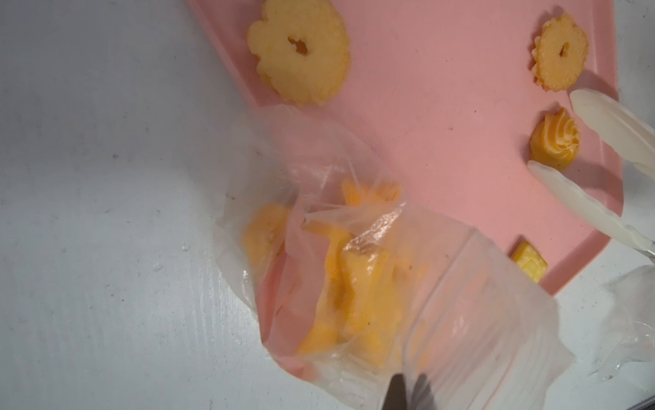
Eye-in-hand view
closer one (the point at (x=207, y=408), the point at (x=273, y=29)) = the point at (x=273, y=29)
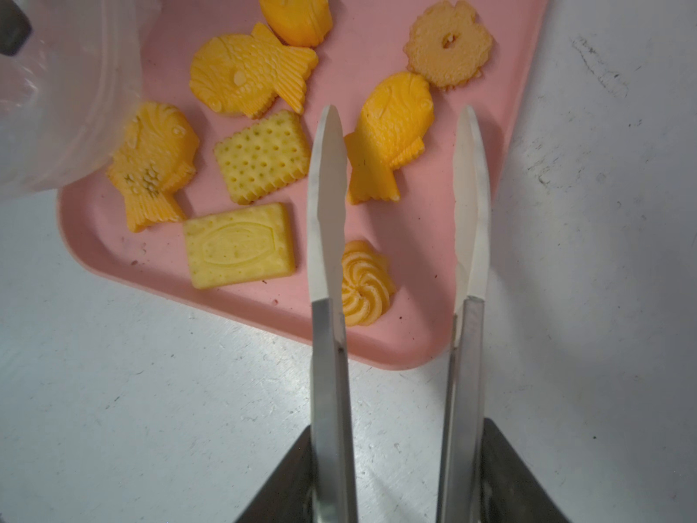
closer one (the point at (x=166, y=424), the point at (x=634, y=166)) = the point at (x=634, y=166)
